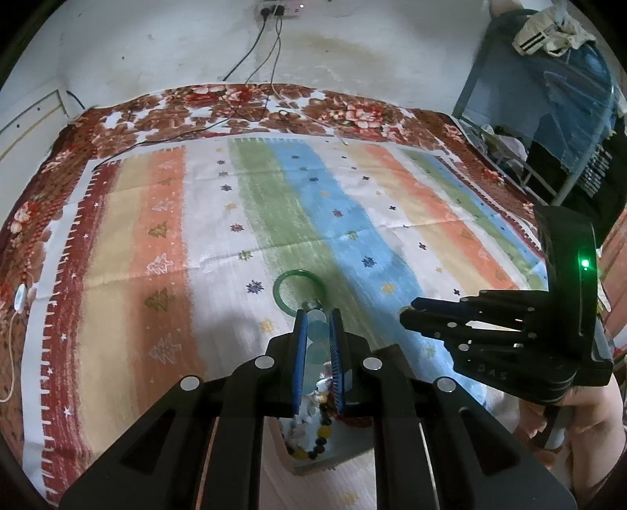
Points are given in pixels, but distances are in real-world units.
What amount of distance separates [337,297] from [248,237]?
16.8 cm

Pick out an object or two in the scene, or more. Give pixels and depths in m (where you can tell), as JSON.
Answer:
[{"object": "striped cloth", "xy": [352, 219], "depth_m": 0.457}, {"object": "red floral blanket", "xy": [243, 105], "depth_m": 0.731}, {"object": "blue rack", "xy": [549, 117]}]

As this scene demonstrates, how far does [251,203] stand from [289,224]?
85mm

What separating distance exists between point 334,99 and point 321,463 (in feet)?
3.675

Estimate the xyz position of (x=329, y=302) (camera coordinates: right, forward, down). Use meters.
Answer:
(0.017, 0.329, 0.059)

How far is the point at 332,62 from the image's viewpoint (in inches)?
32.01

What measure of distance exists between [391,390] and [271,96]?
40.35 inches

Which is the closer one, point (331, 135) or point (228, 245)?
point (228, 245)

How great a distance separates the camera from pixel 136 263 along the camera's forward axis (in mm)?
286

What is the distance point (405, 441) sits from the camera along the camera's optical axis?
41 millimetres

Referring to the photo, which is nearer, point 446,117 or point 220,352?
point 220,352

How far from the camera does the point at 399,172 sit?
676mm

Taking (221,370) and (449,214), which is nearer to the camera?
(221,370)

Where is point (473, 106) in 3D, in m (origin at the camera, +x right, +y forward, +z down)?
(1.044, 1.109, -1.019)

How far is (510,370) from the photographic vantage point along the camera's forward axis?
88mm

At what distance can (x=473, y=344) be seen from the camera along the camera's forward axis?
12.5 cm

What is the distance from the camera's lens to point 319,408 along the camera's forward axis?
22.5 cm

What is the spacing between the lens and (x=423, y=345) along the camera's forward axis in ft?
0.984
